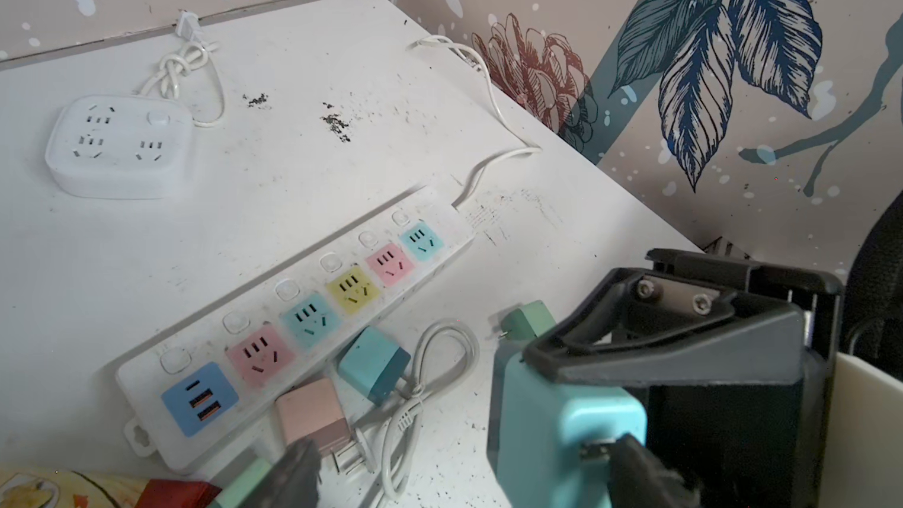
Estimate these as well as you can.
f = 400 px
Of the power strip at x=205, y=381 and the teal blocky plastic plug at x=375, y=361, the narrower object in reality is the teal blocky plastic plug.
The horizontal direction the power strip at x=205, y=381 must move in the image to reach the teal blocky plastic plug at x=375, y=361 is right.
